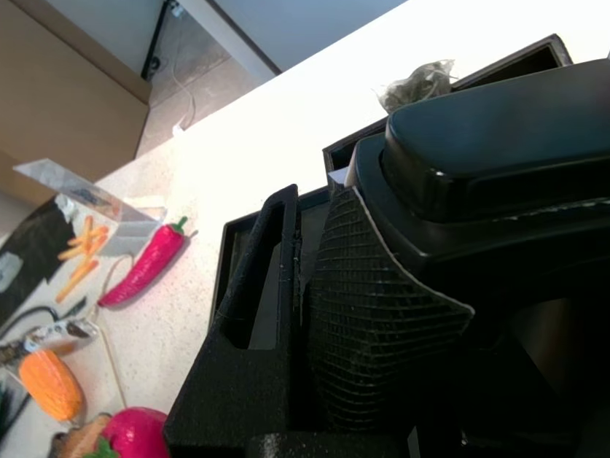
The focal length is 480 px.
The black compartment box seen at (x=516, y=59) lies at a distance from the grey-green tea bag seen at (x=417, y=85) of about 63 millimeters.
The vector from the spot at pixel (x=313, y=39) to the red chili seen at (x=144, y=262) has a length of 1608 millimeters.
From the lens, the grey-green tea bag seen at (x=417, y=85) is about 279 millimeters away.
The distance from the camera to the black compartment box seen at (x=516, y=59) is 283 millimeters.
Measured from the camera, the spot at pixel (x=382, y=52) is 492 millimeters away.
The image puts the red chili seen at (x=144, y=262) at a depth of 561 millimeters.
The scene depth at the spot at pixel (x=93, y=5) is 3167 millimeters.
In this image, the depth of the spot at pixel (x=208, y=305) is roughly 492 millimeters.
